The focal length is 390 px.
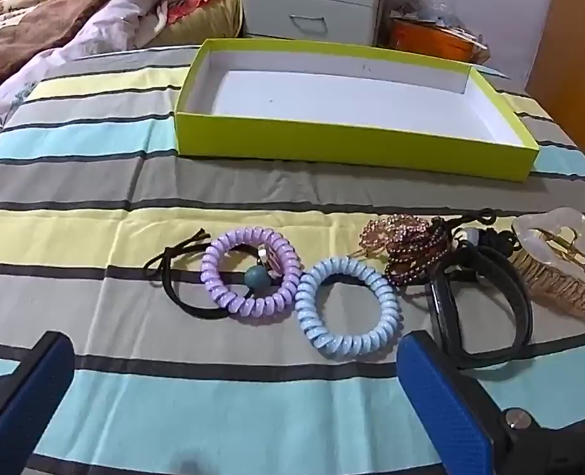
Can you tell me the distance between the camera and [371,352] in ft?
0.576

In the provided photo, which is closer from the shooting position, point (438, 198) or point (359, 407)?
point (359, 407)

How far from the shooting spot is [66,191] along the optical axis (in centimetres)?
22.5

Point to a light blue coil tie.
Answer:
[344,318]

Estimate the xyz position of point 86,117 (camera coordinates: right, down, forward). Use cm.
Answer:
(-17.4, -10.3, 28.7)

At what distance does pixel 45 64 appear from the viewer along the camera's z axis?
47.8 cm

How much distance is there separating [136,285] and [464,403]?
0.162 meters

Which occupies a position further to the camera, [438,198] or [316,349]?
[438,198]

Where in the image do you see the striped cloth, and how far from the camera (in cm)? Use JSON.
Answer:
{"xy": [215, 413], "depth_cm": 14.9}

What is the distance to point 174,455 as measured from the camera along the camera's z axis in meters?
0.134

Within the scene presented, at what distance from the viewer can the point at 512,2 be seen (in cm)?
107.3

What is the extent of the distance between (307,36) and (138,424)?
108.4 centimetres

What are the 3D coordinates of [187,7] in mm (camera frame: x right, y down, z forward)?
(-253, -596, 850)

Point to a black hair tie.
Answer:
(177, 277)

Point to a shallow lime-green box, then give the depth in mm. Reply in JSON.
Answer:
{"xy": [357, 148], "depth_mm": 255}

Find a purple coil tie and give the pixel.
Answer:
(251, 275)

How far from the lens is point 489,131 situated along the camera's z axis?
12.88 inches

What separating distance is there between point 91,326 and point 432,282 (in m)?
0.168

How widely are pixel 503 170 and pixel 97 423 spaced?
30.9 centimetres

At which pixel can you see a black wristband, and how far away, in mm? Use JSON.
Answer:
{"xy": [480, 312], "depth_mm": 196}

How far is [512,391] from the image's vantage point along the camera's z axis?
0.165 meters

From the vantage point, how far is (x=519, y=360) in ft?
0.581
